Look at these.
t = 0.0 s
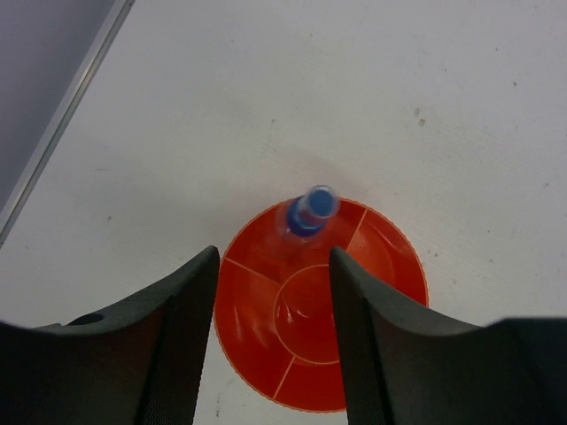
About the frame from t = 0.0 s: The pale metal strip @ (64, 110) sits 32 cm from the gripper's fingertips.
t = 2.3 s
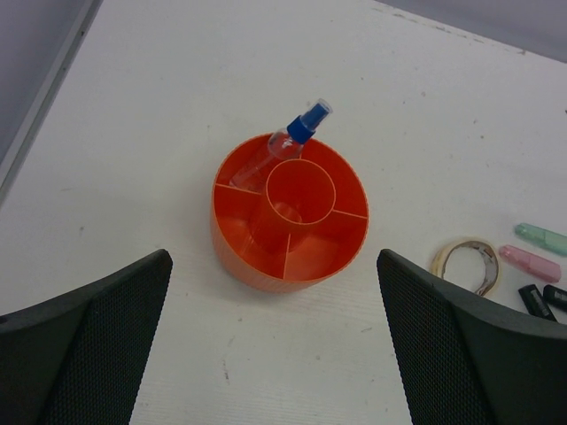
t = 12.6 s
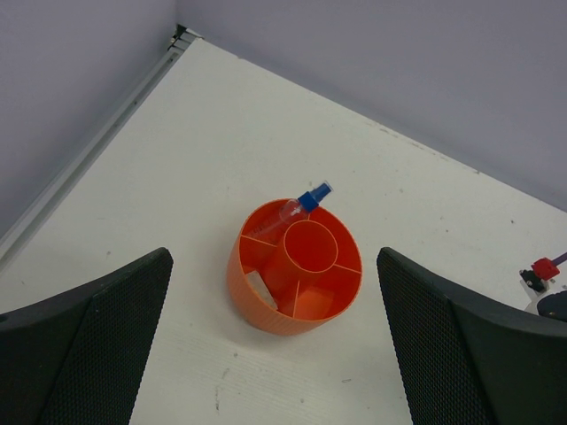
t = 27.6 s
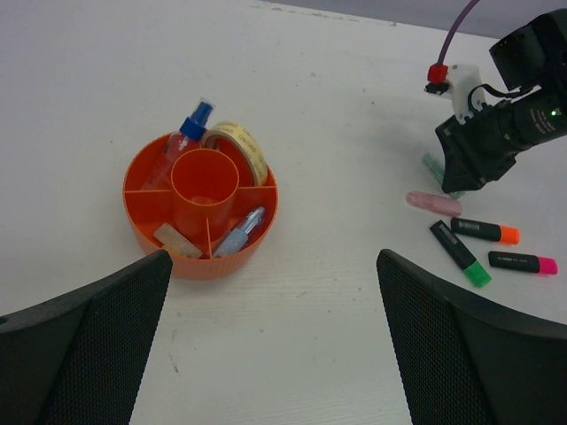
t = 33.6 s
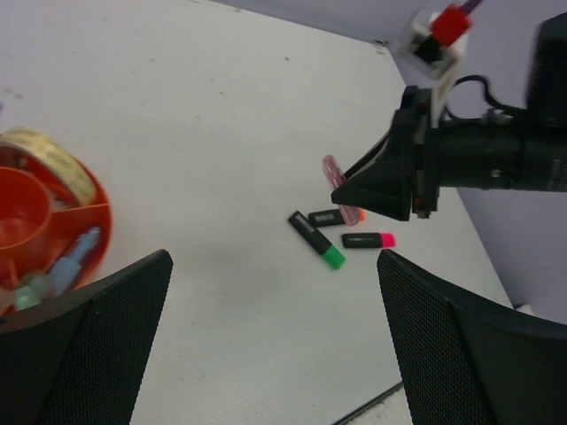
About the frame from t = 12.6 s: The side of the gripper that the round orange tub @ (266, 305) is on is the left.
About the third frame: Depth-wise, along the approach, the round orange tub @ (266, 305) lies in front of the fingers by 9 cm.
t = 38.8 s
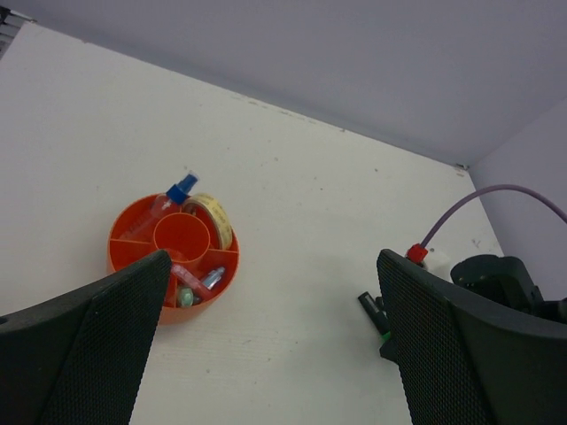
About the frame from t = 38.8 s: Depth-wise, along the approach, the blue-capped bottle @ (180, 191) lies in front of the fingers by 21 cm.
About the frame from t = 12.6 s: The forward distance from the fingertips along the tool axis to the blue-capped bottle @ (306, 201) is 20 cm.
